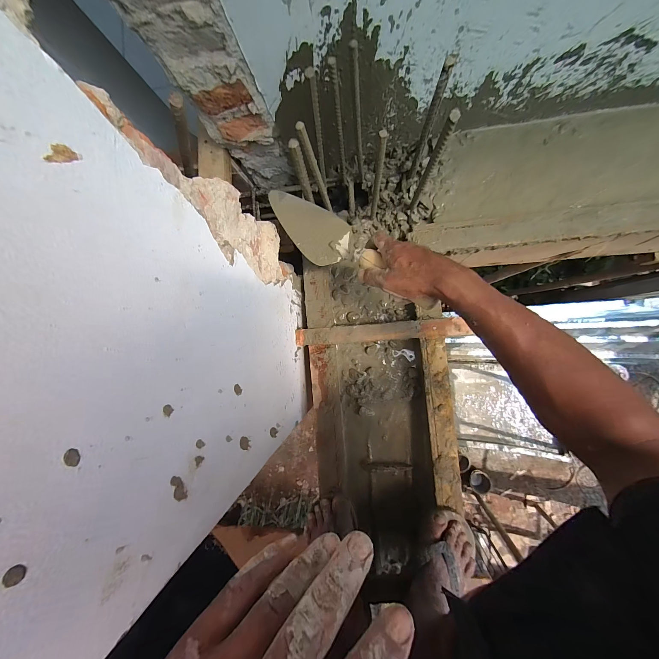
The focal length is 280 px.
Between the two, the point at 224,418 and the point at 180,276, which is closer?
the point at 180,276

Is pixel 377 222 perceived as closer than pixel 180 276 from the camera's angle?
No

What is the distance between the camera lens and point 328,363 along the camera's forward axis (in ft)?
1.812

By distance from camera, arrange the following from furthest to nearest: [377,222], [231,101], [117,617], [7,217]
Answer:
[377,222]
[231,101]
[117,617]
[7,217]

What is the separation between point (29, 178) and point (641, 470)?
1.393 ft

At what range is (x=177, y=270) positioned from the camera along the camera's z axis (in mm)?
226

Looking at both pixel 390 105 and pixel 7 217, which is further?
pixel 390 105

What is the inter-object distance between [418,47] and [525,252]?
538mm

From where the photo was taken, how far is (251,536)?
2.923 feet

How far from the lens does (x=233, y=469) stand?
294 mm

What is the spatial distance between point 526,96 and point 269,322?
1.922 ft

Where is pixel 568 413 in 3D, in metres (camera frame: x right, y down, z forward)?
(0.217, 0.076, 0.253)

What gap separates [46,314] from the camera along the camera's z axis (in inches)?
5.21

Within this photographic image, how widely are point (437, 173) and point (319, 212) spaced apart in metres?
0.283

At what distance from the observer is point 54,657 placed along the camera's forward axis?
0.419 feet

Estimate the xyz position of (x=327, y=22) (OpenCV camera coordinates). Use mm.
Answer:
(-3, -386, 351)

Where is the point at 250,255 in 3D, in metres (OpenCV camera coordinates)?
(-0.112, -0.104, 0.395)

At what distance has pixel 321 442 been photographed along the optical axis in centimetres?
54.8

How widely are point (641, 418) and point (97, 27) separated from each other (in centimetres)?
100.3

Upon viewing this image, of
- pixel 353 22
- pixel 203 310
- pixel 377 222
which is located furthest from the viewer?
pixel 377 222

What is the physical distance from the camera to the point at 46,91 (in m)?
0.137

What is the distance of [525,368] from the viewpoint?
27.6 centimetres

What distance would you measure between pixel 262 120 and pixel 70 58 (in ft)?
1.227
